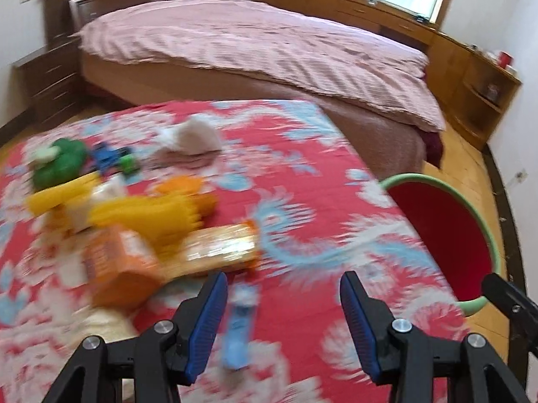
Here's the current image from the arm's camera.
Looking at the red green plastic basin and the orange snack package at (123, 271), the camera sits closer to the orange snack package.
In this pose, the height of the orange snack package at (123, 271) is 6cm.
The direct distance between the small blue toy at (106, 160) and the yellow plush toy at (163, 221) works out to 17cm.
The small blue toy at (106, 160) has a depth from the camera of 27cm.
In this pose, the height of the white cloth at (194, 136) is 5cm.
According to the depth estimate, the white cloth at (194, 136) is 28cm from the camera.
